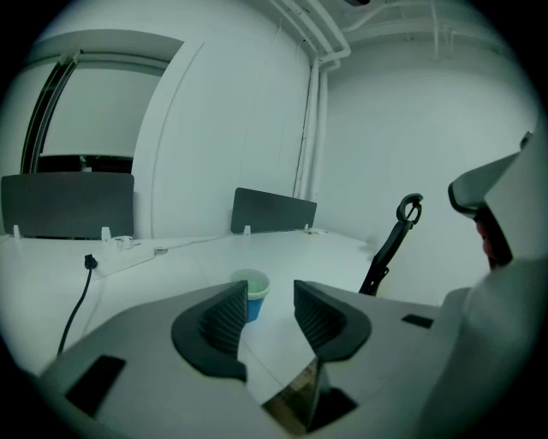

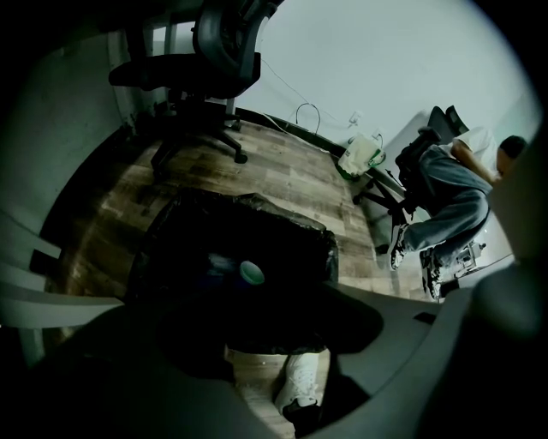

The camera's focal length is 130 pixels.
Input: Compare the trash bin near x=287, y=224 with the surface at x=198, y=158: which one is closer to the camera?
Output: trash bin near x=287, y=224
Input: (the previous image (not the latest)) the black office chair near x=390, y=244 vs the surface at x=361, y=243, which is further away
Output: surface at x=361, y=243
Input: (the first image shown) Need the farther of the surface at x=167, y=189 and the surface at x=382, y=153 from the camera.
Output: surface at x=382, y=153
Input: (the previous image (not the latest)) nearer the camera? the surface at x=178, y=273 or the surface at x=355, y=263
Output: surface at x=178, y=273
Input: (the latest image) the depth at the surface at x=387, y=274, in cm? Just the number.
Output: 60.6
